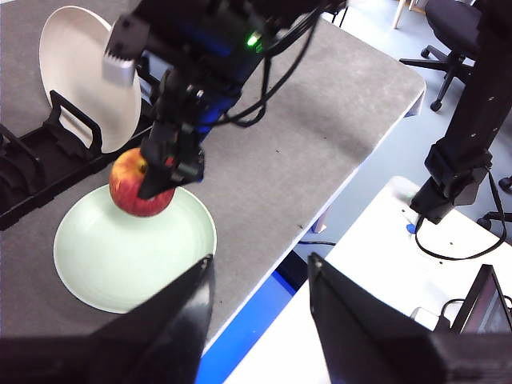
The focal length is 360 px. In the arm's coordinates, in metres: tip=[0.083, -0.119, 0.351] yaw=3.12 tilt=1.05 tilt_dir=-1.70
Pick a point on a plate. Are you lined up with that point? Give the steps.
Plate: pixel (132, 257)
Going straight down, the gripper lands: below the picture
Offset right in the picture ≈ -0.111 m
Offset up in the picture ≈ 0.186 m
Picture right, in the arm's axes = (cos(yaw), sin(yaw)) = (cos(3.12), sin(3.12)) = (-1.000, 0.022)
Picture up, in the arm's axes = (-sin(yaw), cos(yaw)) = (-0.022, -1.000)
Move = offset right · picture right + offset up · picture up = -0.111 · (-1.000, 0.022) + 0.186 · (-0.022, -1.000) = (0.107, -0.188) m
Target = tip + move = (0.083, -0.119) + (0.107, -0.188) = (0.190, -0.307) m
Length of the move = √(0.107² + (-0.188)²) = 0.216 m
Lined up (within 0.02 m)? 0.216 ≥ 0.02, so no
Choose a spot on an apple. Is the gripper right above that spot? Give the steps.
Apple: pixel (129, 189)
Going straight down, the gripper lands: below the picture
Offset right in the picture ≈ -0.107 m
Offset up in the picture ≈ 0.201 m
Picture right, in the arm's axes = (cos(yaw), sin(yaw)) = (cos(3.12), sin(3.12)) = (-1.000, 0.022)
Picture up, in the arm's axes = (-sin(yaw), cos(yaw)) = (-0.022, -1.000)
Move = offset right · picture right + offset up · picture up = -0.107 · (-1.000, 0.022) + 0.201 · (-0.022, -1.000) = (0.103, -0.203) m
Target = tip + move = (0.083, -0.119) + (0.103, -0.203) = (0.186, -0.322) m
Length of the move = √(0.103² + (-0.203)²) = 0.228 m
Lined up (within 0.02 m)? 0.228 ≥ 0.02, so no
